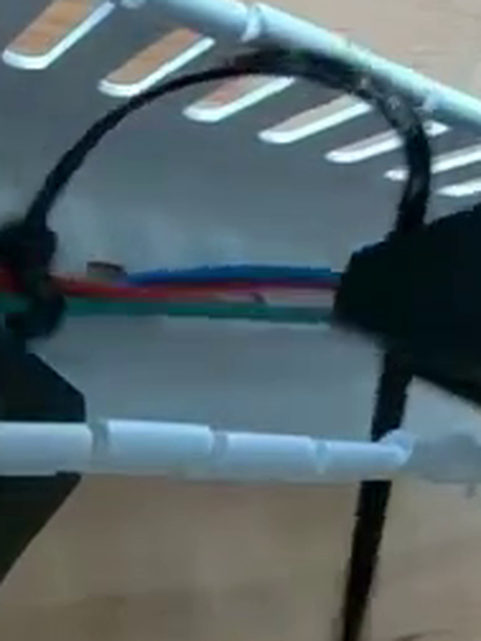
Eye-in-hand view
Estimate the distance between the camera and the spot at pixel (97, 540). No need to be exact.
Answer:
13 centimetres
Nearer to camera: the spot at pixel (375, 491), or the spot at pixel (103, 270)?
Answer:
the spot at pixel (103, 270)
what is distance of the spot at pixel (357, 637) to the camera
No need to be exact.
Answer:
16 centimetres
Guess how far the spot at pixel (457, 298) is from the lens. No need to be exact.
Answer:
10 centimetres
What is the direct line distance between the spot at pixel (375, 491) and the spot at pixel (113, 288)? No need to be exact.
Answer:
7 centimetres
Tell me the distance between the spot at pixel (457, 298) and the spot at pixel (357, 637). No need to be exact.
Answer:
8 centimetres
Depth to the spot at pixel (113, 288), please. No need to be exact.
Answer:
13 centimetres
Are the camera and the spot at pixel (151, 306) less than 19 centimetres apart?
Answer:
yes
